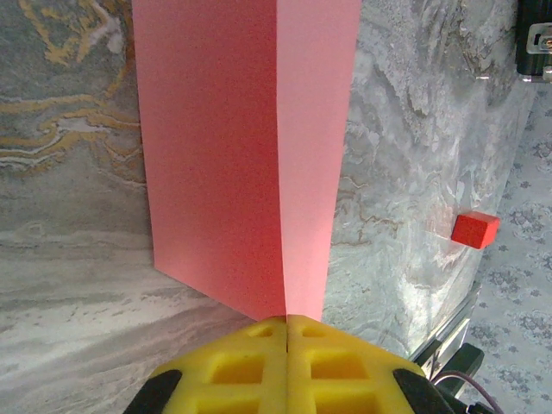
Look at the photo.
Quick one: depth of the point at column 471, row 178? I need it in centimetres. About 35.1 cm.
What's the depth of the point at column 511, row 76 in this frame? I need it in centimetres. About 34.1 cm.
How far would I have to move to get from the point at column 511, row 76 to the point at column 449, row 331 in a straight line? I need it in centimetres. About 38.0 cm.
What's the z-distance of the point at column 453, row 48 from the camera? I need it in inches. About 8.8 in.
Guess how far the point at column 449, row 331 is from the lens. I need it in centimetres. About 52.9 cm.
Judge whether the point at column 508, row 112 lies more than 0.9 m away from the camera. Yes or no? No.
